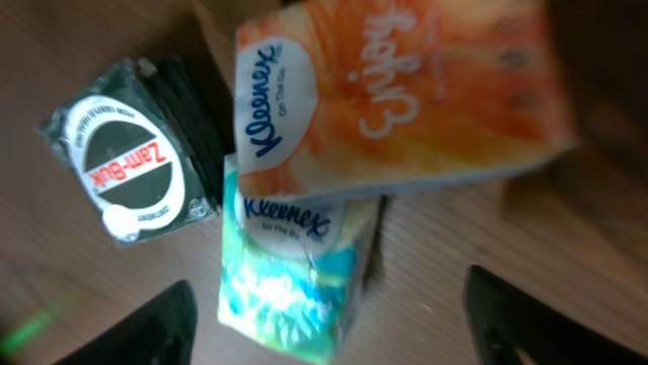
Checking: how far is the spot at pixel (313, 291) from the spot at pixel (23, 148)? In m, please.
0.181 meters

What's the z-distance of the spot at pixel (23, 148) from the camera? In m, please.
0.176 meters

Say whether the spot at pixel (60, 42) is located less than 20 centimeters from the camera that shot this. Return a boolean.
True

